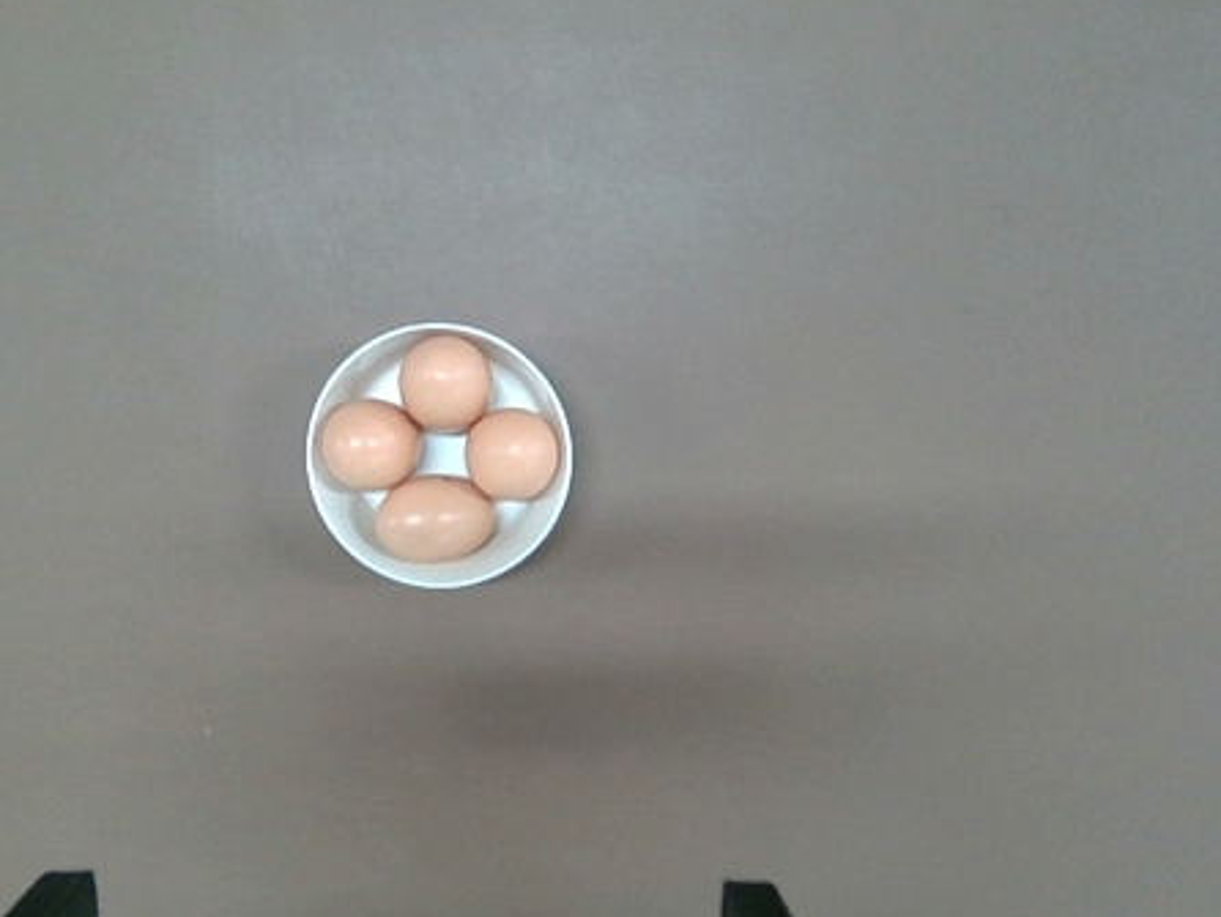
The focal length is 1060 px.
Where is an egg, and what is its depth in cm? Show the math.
Location: (436, 518)
Edges: (376, 520), (494, 520)
Size in pixels = 494 − 376 = 118 px
Real size ≈ 5.4 cm
Depth = focal length × real size ÷ size in pixels = 1060 × 5.4 ÷ 118 = 48.5 cm
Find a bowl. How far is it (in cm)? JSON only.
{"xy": [368, 373], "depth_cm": 49.2}
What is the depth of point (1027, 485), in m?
0.51
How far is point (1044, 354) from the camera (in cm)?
49.7
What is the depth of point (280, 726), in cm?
55.4
